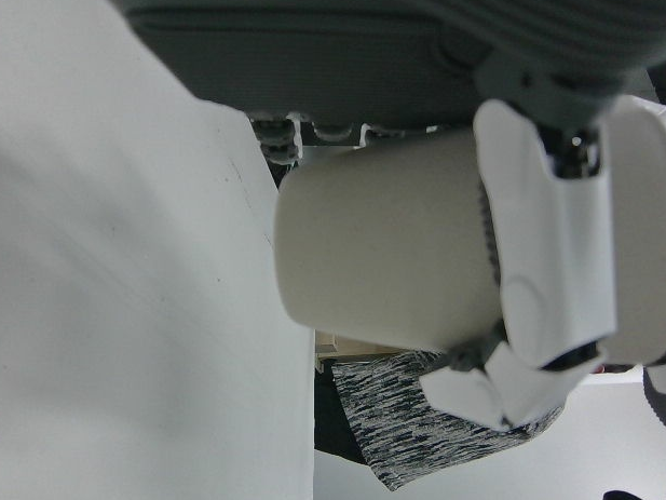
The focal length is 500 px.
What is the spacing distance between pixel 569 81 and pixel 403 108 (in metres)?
0.033

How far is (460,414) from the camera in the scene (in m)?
0.111

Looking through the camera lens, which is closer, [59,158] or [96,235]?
[59,158]

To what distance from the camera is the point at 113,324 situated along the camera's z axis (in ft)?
1.245

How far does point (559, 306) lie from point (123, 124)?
41.0cm

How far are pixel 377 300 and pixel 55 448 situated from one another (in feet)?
0.929

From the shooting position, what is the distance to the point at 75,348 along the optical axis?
331 millimetres

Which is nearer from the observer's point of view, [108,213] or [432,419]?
[108,213]

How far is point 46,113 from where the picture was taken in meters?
0.319

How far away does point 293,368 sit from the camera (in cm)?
99.6

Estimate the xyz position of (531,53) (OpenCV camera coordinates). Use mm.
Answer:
(26, -25, 64)

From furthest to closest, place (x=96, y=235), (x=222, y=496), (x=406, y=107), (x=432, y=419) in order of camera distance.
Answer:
(x=432, y=419), (x=222, y=496), (x=96, y=235), (x=406, y=107)

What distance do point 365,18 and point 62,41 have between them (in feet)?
1.121

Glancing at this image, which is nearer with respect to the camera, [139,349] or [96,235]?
[96,235]

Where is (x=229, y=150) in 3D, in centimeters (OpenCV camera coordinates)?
(-14.3, -13.7, 68.6)

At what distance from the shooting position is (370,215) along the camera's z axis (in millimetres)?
116

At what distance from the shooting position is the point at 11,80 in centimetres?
29.0

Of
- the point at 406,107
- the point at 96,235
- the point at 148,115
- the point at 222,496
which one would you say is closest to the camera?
the point at 406,107

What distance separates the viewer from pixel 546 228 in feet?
0.253

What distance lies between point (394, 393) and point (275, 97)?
1405mm

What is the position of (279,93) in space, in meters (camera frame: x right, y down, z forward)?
(-0.010, -0.029, 0.092)

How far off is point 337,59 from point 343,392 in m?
1.451

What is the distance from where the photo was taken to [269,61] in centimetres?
8.4
